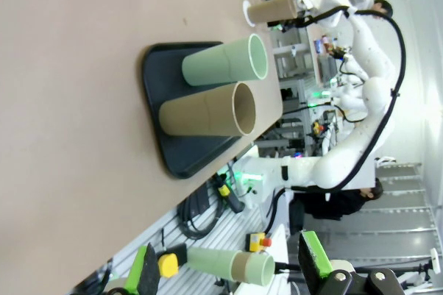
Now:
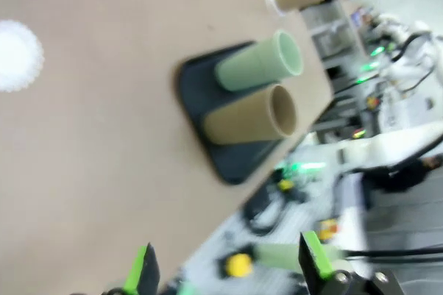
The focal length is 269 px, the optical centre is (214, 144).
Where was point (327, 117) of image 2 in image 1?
[270, 136]
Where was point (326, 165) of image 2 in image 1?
[266, 178]
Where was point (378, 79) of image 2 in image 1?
[328, 107]
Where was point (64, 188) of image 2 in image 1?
[8, 150]
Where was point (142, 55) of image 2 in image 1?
[113, 29]
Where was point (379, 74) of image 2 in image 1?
[330, 102]
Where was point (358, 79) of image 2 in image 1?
[308, 104]
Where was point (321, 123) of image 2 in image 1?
[264, 142]
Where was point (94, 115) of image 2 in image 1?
[54, 79]
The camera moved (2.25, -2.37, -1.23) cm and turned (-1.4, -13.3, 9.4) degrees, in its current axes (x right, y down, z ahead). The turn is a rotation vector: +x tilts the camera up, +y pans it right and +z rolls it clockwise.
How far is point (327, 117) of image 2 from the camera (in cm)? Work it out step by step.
In image 1: (270, 136)
Lens distortion: too large to triangulate
Depth ≈ 262.3 cm
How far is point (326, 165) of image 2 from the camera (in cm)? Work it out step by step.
In image 1: (266, 178)
Lens distortion: too large to triangulate
Depth ≈ 92.7 cm
